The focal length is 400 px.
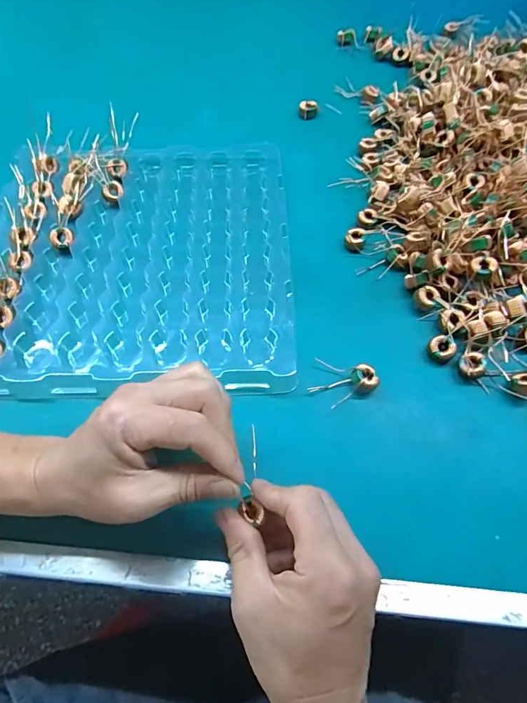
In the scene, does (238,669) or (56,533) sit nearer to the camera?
(56,533)

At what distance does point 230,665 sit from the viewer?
16.23 inches

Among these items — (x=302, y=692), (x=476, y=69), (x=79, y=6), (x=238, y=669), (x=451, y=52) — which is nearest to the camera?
(x=302, y=692)

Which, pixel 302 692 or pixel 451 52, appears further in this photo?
pixel 451 52

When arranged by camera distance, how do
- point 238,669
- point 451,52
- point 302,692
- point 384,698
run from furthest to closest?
point 451,52
point 238,669
point 384,698
point 302,692

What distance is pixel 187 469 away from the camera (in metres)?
0.24

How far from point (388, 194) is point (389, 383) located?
0.20m

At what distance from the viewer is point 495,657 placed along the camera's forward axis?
2.778 ft

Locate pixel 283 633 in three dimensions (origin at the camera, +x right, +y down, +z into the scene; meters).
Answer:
(0.010, 0.142, 0.199)

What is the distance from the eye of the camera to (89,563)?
0.26 meters

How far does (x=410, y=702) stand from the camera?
0.999ft

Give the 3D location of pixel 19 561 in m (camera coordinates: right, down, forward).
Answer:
(-0.162, 0.140, 0.258)

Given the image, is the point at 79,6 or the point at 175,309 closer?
the point at 175,309

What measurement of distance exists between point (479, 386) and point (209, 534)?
246mm

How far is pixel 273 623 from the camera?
202mm

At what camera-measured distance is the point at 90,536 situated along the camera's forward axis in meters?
0.28

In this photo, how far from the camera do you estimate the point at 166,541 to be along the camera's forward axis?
27.4 cm

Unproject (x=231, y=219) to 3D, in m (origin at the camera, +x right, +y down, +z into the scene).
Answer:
(-0.033, -0.131, 0.406)

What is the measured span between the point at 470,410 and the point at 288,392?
149 mm

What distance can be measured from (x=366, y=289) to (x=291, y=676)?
0.30 metres

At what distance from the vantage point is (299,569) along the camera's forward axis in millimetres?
205

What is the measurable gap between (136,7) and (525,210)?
101.6cm

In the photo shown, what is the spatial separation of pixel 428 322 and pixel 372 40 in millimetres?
454
